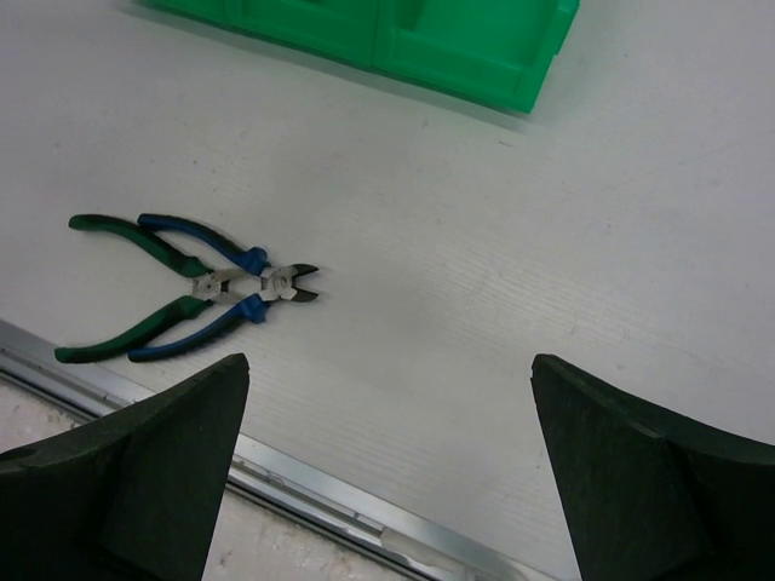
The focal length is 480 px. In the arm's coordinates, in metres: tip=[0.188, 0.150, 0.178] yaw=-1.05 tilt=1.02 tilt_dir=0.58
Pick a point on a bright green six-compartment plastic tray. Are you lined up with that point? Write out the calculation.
Bright green six-compartment plastic tray: pixel (506, 30)
Going straight down, the gripper lands at: (419, 373)
Offset right in the picture ≈ 0.074 m
Offset up in the picture ≈ 0.260 m
Picture right, in the arm's axes = (cos(yaw), sin(yaw)) = (cos(-1.05), sin(-1.05)) = (0.498, -0.867)
Picture up, in the arm's axes = (-sin(yaw), cos(yaw)) = (0.867, 0.498)
Move = offset right * picture right + offset up * picture up = 0.074 * (0.498, -0.867) + 0.260 * (0.867, 0.498) = (0.262, 0.065) m
New position = tip + move = (0.188, 0.150) + (0.262, 0.065) = (0.450, 0.215) m
Length of the move = sqrt(0.262^2 + 0.065^2) = 0.270 m
Lined up (within 0.02 m)? 0.270 >= 0.02, so no
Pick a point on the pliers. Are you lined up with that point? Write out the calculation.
Pliers: pixel (211, 291)
Going straight down, the gripper lands at: (419, 373)
Offset right in the picture ≈ -0.150 m
Offset up in the picture ≈ 0.062 m
Picture right, in the arm's axes = (cos(yaw), sin(yaw)) = (cos(-1.05), sin(-1.05)) = (0.498, -0.867)
Picture up, in the arm's axes = (-sin(yaw), cos(yaw)) = (0.867, 0.498)
Move = offset right * picture right + offset up * picture up = -0.150 * (0.498, -0.867) + 0.062 * (0.867, 0.498) = (-0.021, 0.161) m
New position = tip + move = (0.188, 0.150) + (-0.021, 0.161) = (0.167, 0.311) m
Length of the move = sqrt((-0.021)^2 + 0.161^2) = 0.162 m
Lined up (within 0.02 m)? 0.162 >= 0.02, so no
